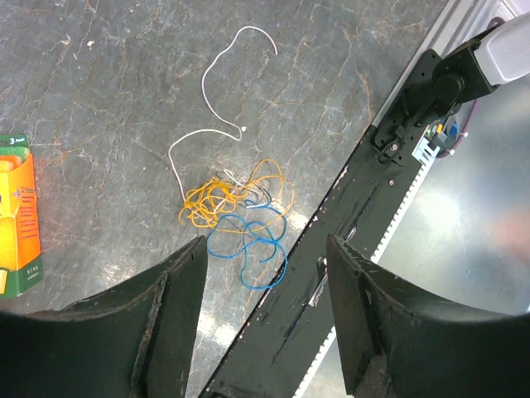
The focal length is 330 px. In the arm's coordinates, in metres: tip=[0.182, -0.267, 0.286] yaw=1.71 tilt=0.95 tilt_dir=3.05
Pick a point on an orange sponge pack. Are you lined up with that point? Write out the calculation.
Orange sponge pack: at (21, 263)
Going straight down, the gripper lands at: (201, 225)
Offset right in the image: about -0.173 m
Offset up in the image: about -0.031 m
Image right, in the arm's axes = (cos(yaw), sin(yaw)) = (cos(1.71), sin(1.71)) = (-0.139, 0.990)
Image up, in the arm's axes = (-sin(yaw), cos(yaw)) = (-0.990, -0.139)
Move = offset right * image right + offset up * image up = -0.173 * (-0.139, 0.990) + (-0.031) * (-0.990, -0.139) = (0.055, -0.167) m
New position = tip + move = (0.182, -0.267) + (0.055, -0.167) = (0.237, -0.434) m
Distance to move = sqrt(0.055^2 + (-0.167)^2) = 0.176 m
Lined up (within 0.02 m)? 0.176 >= 0.02, so no
